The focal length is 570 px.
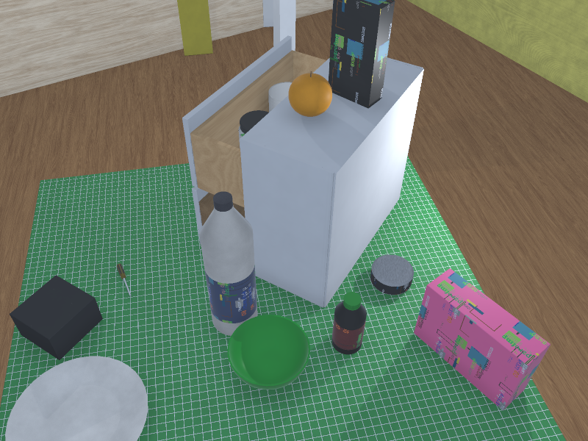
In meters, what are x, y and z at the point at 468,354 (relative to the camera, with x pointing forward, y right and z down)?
(0.975, 0.299, 0.230)

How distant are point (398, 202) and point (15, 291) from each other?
1511 mm

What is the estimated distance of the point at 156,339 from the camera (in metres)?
1.064

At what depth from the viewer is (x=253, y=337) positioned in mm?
1045

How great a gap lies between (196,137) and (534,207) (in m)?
1.880

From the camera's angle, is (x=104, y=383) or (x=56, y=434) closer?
(x=56, y=434)

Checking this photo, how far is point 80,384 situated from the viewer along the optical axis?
0.992 metres

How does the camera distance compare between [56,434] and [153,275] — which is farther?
[153,275]

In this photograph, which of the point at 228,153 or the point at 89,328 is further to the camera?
the point at 89,328

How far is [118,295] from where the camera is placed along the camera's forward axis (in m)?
1.138

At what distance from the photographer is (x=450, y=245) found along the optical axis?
1246 millimetres

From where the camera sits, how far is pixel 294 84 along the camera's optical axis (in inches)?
37.64

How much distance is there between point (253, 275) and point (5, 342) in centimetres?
134.9

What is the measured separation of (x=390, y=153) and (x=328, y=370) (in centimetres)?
43.5

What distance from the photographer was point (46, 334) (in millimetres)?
991

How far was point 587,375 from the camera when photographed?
1.871 meters

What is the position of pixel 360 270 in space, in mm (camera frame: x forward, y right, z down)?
(1190, 139, 105)
